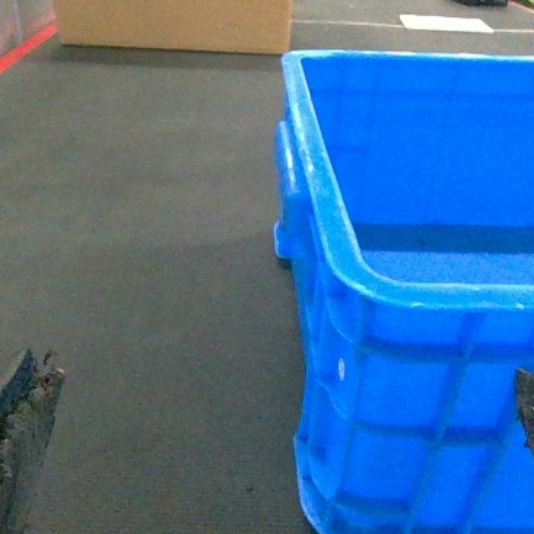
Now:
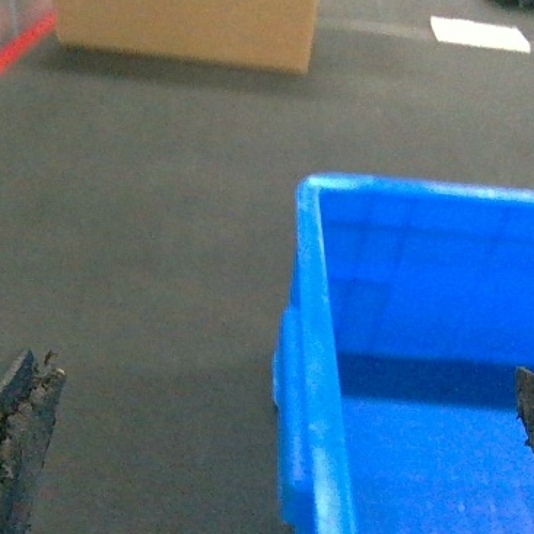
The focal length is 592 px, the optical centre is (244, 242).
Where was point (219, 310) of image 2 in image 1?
[223, 206]
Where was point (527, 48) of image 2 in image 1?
[490, 30]
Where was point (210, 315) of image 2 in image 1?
[215, 210]
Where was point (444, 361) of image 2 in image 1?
[420, 221]
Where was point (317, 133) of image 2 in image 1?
hidden
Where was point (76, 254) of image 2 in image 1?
[93, 178]
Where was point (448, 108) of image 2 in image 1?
hidden
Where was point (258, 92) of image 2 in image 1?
[245, 69]
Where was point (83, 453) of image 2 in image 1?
[115, 294]
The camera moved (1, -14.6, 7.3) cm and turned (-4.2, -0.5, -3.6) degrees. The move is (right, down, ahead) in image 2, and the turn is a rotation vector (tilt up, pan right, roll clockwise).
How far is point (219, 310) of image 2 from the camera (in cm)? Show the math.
Same point in image 1: (223, 206)
Lens distortion: small
Without the rotation = (223, 206) rotated by (4.2, 0.5, 3.6) degrees = (232, 161)
Parallax in y = 161 - 310 = -149 px
Pixels from centre = 161 - 242 = -81 px
Depth = (focal length * move down - pixels from centre * move ahead) / parallax = (592 * (-14.6) - (-81) * 7.3) / (-149) = (-8643.2 - (-591.3)) / (-149) = -8051.9 / (-149) = 54.0 cm
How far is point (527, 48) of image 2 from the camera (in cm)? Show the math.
Same point in image 1: (490, 30)
Lens distortion: small
Without the rotation = (490, 30) rotated by (4.2, 0.5, 3.6) degrees = (518, -4)
Parallax in y = -4 - 48 = -52 px
Pixels from centre = -4 - 242 = -246 px
Depth = (focal length * move down - pixels from centre * move ahead) / parallax = (592 * (-14.6) - (-246) * 7.3) / (-52) = (-8643.2 - (-1795.8)) / (-52) = -6847.4 / (-52) = 131.7 cm
